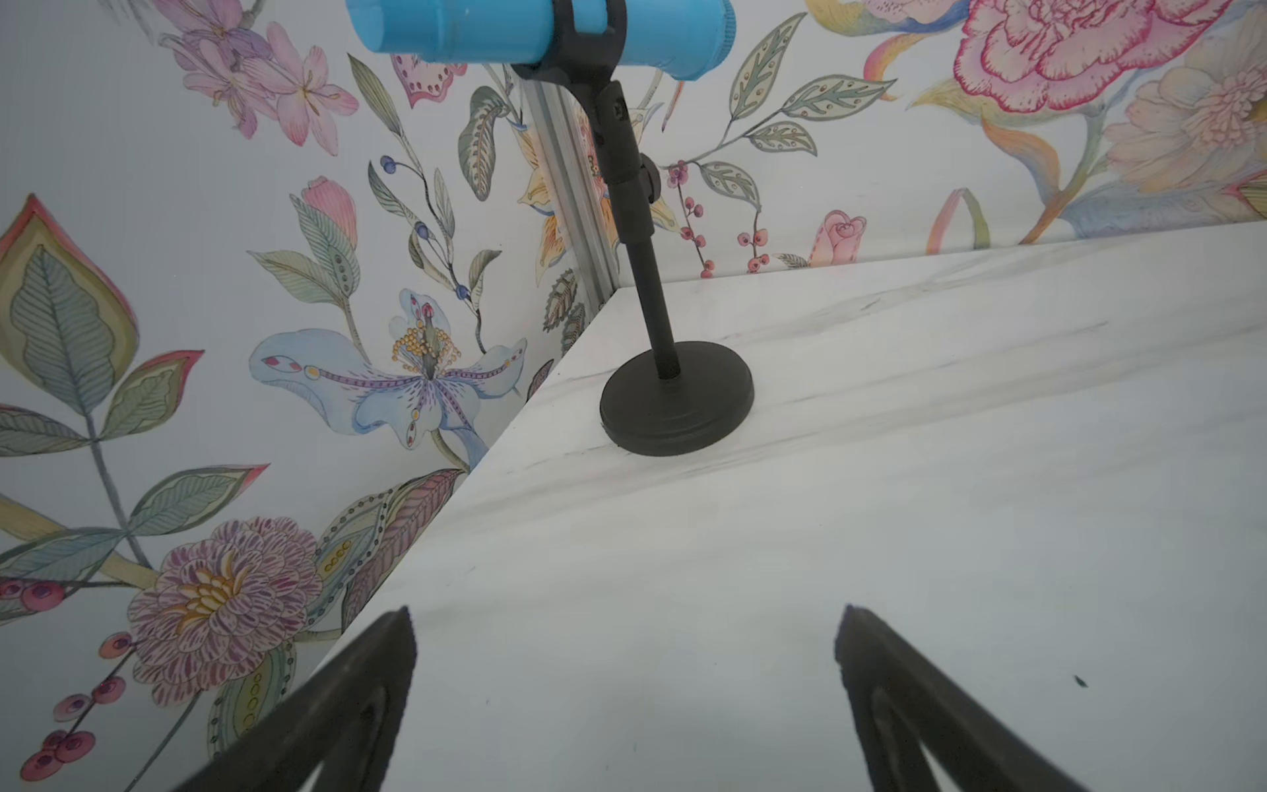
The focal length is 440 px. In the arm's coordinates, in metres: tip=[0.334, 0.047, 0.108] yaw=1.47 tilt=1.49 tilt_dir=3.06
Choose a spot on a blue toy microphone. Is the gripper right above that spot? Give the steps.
Blue toy microphone: pixel (542, 27)
Where the gripper would land: below the image
Gap right in the image: about -0.003 m
Gap up in the image: about 0.179 m
Image right, in the arm's axes = (cos(yaw), sin(yaw)) = (cos(1.47), sin(1.47)) = (0.101, 0.995)
Image up, in the arm's axes = (-sin(yaw), cos(yaw)) = (-0.995, 0.101)
Move = gap right * image right + gap up * image up = -0.003 * (0.101, 0.995) + 0.179 * (-0.995, 0.101) = (-0.178, 0.015) m
Goal = tip + move = (0.334, 0.047) + (-0.178, 0.015) = (0.156, 0.062) m
Distance to move = sqrt((-0.178)^2 + 0.015^2) = 0.179 m
Lined up (within 0.02 m)? 0.179 >= 0.02, so no
